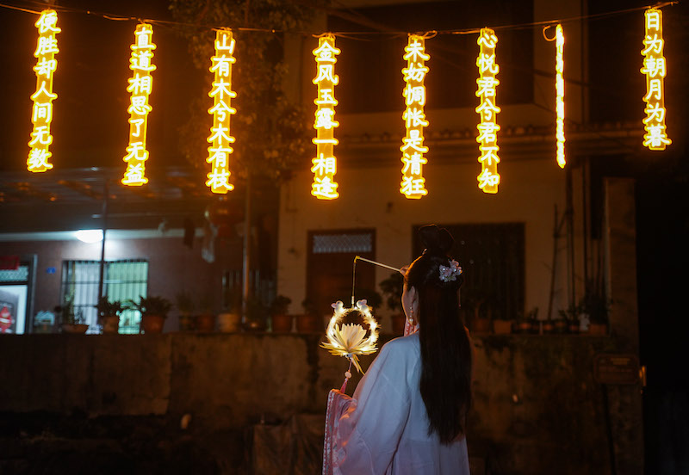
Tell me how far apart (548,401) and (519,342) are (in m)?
0.67

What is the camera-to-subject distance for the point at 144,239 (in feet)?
43.4

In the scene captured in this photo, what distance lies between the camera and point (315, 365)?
8.05 m

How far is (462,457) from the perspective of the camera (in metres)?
3.89

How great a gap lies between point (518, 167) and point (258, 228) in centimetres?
415

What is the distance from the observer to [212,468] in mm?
7824

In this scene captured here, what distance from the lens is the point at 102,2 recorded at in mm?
12133

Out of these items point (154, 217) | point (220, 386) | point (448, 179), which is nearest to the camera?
point (220, 386)

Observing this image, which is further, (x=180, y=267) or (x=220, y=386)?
(x=180, y=267)

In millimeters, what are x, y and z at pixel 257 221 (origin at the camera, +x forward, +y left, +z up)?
(11305, 1390, 256)

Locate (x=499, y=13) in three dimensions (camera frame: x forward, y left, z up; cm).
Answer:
(1059, -233, 337)

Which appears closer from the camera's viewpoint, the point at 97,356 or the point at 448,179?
the point at 97,356

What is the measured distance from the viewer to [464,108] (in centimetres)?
1042

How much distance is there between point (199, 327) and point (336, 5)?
5215 mm

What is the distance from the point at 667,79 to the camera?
9016mm

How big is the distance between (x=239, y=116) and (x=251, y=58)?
808 mm

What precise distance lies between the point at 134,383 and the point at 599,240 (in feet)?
21.3

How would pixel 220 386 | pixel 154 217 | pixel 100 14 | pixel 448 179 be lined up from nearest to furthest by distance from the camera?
pixel 100 14, pixel 220 386, pixel 448 179, pixel 154 217

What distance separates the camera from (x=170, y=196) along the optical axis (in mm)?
12016

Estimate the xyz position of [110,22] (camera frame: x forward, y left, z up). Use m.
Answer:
(12.15, 4.04, 3.71)

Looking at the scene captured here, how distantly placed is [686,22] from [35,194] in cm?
1008

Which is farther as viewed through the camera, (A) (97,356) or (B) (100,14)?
(A) (97,356)

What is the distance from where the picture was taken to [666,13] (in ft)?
28.6
